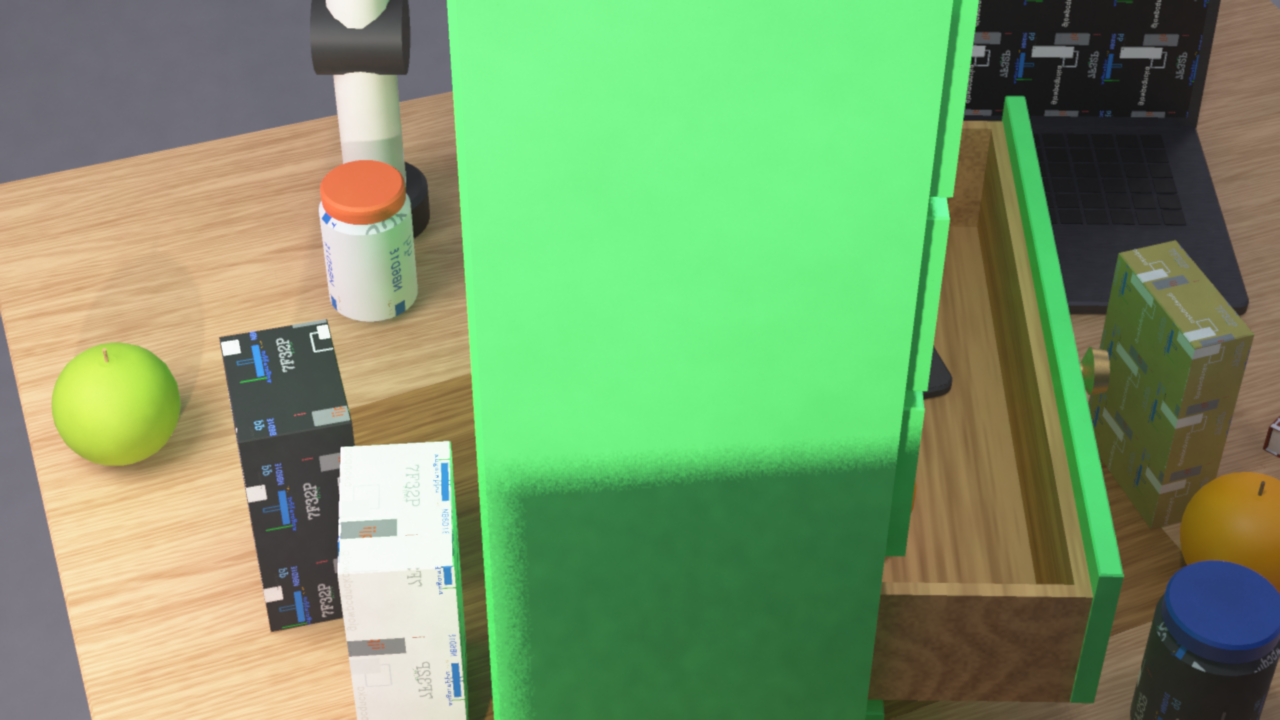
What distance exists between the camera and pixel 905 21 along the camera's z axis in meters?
0.804

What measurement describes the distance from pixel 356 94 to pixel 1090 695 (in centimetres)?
67.7

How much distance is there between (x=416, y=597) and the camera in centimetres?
110.8

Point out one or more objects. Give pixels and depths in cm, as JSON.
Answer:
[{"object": "jar", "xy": [1210, 646], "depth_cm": 113.8}]

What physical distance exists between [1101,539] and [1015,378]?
199mm

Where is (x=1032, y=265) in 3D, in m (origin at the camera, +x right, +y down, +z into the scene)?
(0.226, -0.055, 1.223)

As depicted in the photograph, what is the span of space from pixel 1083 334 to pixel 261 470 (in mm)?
607

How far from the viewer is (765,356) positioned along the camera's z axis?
3.020 ft

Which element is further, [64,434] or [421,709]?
[64,434]

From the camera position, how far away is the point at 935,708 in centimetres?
124.1

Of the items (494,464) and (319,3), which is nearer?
(494,464)

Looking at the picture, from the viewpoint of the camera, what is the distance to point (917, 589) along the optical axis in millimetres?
1045

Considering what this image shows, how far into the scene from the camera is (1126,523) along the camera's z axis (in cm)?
135.1

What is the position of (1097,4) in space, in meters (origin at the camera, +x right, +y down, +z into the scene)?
(0.342, -0.266, 1.586)

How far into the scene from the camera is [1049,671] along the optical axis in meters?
1.080

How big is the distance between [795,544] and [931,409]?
0.279 meters

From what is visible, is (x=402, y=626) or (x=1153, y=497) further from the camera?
(x=1153, y=497)

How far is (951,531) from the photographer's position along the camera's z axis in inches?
46.53
